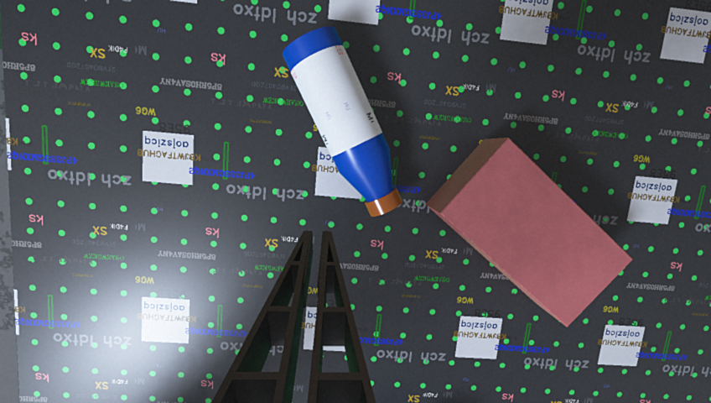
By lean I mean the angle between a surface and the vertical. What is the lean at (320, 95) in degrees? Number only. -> 64
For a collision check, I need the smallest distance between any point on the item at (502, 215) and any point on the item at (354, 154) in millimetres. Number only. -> 27
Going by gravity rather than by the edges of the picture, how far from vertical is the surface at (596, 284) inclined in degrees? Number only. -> 90
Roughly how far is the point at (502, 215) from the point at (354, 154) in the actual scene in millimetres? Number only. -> 130
